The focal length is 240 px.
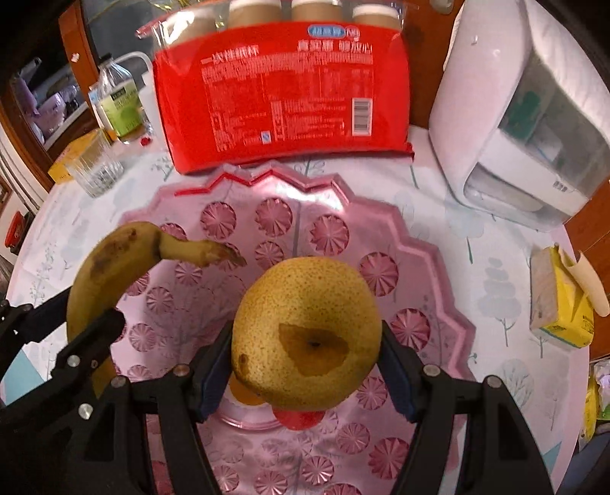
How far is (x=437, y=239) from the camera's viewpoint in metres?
0.21

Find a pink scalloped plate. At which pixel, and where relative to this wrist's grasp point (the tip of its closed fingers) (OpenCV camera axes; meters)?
(431, 259), offset (0.075, -0.038, -0.002)

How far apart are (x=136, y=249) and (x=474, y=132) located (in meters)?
0.29

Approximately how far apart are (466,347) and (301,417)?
0.345 ft

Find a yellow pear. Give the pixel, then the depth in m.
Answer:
(305, 335), 0.084 m

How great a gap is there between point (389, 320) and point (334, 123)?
7.61 inches

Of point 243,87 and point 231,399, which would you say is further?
point 243,87

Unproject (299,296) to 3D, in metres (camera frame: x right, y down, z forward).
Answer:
(-0.002, 0.013, 0.086)

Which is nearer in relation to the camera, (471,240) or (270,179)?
(270,179)

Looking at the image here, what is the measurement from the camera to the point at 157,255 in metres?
0.10

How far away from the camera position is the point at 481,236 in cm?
21.5

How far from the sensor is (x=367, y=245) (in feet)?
0.50

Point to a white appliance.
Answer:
(526,114)

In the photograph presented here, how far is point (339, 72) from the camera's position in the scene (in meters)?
0.17

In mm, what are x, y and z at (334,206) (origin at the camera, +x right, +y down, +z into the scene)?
(19, -38, 154)

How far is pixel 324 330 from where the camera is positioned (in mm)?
84

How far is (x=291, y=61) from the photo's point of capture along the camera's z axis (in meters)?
0.16

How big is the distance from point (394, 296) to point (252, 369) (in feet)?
0.33

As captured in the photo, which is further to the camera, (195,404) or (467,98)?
(467,98)

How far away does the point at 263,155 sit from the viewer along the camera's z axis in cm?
22.2
